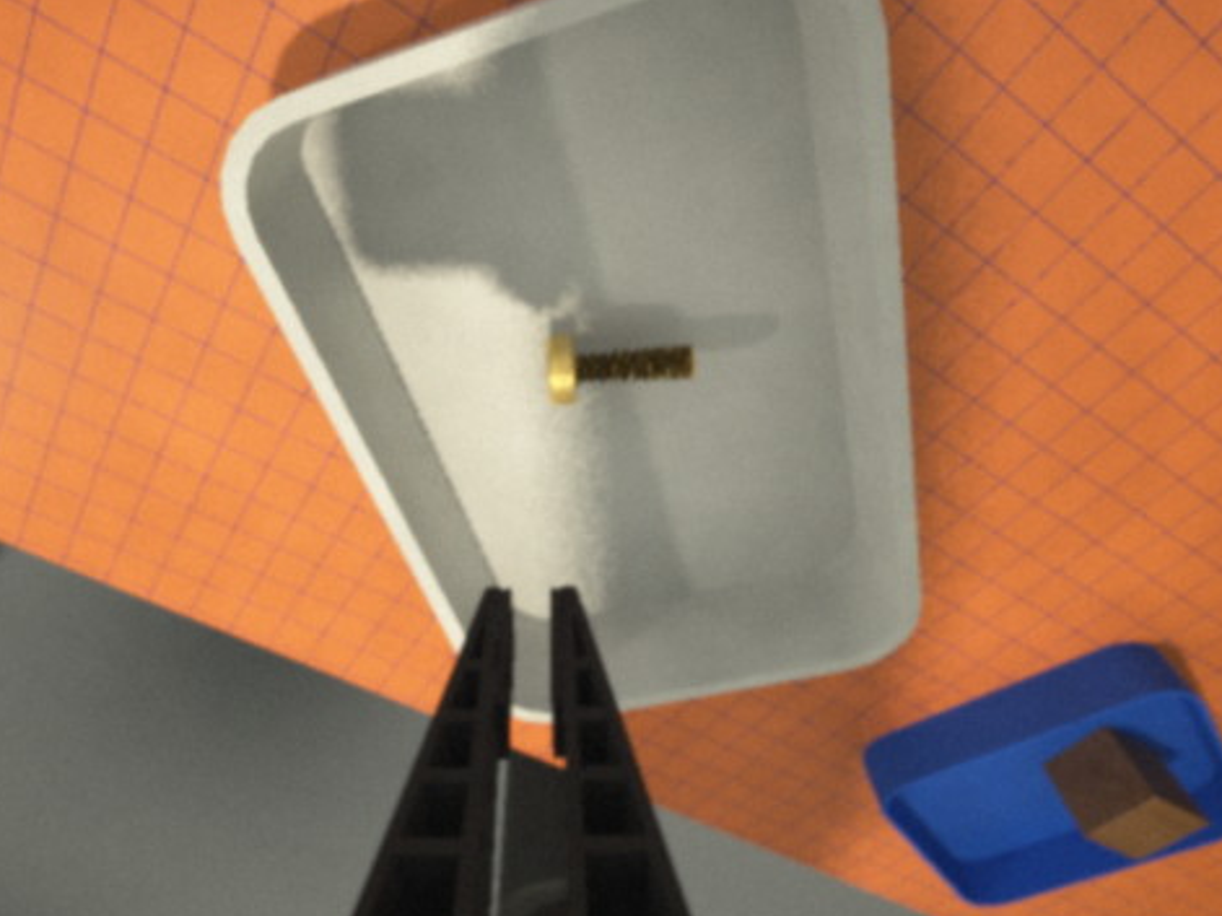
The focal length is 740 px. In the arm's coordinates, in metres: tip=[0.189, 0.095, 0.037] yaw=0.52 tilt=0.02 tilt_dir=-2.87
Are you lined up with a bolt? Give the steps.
Bolt: pixel (611, 367)
Going straight down, the gripper lands at: (544, 350)
Error right in the image ≈ 0.022 m
Error up in the image ≈ 0.001 m
Image right, in the arm's axes = (cos(yaw), sin(yaw)) = (cos(0.52), sin(0.52)) = (0.868, 0.497)
Image up, in the arm's axes = (-sin(yaw), cos(yaw)) = (-0.497, 0.868)
Move = error right × image right + error up × image up = 0.022 × (0.868, 0.497) + 0.001 × (-0.497, 0.868) = (0.019, 0.012) m
New position = tip + move = (0.189, 0.095) + (0.019, 0.012) = (0.208, 0.107) m
Distance to move = √(0.019² + 0.012²) = 0.022 m
Lined up (within 0.02 m)? 0.022 ≥ 0.02, so no
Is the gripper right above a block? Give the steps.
Block: pixel (1122, 795)
Going straight down, the gripper lands at: (544, 350)
Error right in the image ≈ 0.253 m
Error up in the image ≈ -0.207 m
Image right, in the arm's axes = (cos(yaw), sin(yaw)) = (cos(0.52), sin(0.52)) = (0.868, 0.497)
Image up, in the arm's axes = (-sin(yaw), cos(yaw)) = (-0.497, 0.868)
Move = error right × image right + error up × image up = 0.253 × (0.868, 0.497) + (-0.207) × (-0.497, 0.868) = (0.322, -0.054) m
New position = tip + move = (0.189, 0.095) + (0.322, -0.054) = (0.511, 0.041) m
Distance to move = √(0.322² + (-0.054)²) = 0.326 m
Lined up (within 0.02 m)? 0.326 ≥ 0.02, so no
